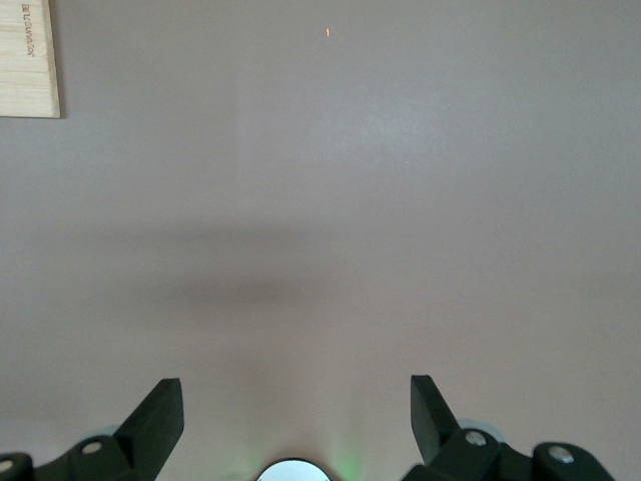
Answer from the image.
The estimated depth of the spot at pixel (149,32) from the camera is 22.7 inches.
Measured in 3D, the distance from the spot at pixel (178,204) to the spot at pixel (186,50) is 9.3 inches.
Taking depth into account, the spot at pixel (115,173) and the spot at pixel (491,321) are 26.5 inches apart.
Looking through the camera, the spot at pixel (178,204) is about 24.7 inches away.
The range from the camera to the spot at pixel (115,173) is 24.3 inches.
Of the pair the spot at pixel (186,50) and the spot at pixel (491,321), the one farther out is the spot at pixel (491,321).
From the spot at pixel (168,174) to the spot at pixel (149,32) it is 8.3 inches.
